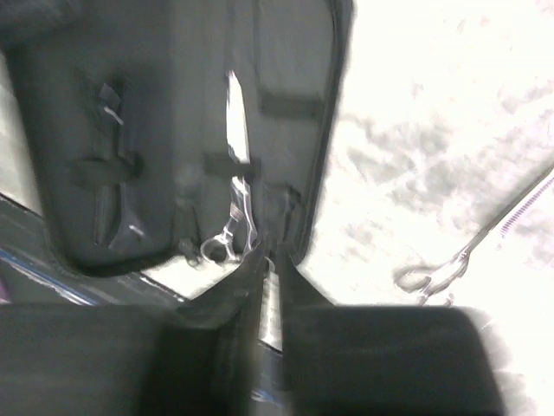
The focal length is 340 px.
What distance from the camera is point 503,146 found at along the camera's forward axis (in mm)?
219

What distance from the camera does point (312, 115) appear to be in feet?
0.74

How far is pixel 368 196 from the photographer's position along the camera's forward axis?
0.810 ft

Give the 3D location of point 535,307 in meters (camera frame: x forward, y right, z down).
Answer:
(0.272, 0.204, 0.082)

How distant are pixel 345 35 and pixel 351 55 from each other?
0.01 m

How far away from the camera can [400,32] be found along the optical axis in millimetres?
198

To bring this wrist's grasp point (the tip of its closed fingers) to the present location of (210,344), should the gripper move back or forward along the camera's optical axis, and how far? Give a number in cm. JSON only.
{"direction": "back", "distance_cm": 10.4}

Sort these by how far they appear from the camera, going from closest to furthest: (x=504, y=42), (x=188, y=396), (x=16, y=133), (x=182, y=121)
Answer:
(x=188, y=396)
(x=504, y=42)
(x=182, y=121)
(x=16, y=133)

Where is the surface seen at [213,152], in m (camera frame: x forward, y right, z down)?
(0.246, -0.051, -0.038)

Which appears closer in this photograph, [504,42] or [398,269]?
[504,42]

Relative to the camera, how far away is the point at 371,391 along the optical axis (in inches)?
1.14

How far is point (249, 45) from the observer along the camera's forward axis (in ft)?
0.69

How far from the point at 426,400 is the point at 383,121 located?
0.21 metres

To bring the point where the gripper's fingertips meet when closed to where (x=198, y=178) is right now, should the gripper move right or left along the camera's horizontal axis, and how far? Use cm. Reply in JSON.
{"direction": "left", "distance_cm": 5.8}

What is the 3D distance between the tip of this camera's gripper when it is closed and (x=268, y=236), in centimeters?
12.2

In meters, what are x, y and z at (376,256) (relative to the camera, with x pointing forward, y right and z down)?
(0.269, 0.074, 0.040)

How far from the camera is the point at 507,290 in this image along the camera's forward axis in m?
0.27

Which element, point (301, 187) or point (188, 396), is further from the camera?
point (301, 187)

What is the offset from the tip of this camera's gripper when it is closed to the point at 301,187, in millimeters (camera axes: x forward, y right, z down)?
(100, 19, -32)

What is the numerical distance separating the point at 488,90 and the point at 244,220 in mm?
187

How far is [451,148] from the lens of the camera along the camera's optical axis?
0.22m

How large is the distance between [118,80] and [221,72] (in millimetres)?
71

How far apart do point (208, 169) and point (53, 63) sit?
12.2cm

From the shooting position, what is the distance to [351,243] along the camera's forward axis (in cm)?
26.7

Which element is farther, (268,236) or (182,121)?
(268,236)

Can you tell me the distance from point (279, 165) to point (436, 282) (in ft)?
0.52

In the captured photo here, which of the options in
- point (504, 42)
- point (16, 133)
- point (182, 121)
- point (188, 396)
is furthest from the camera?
point (16, 133)
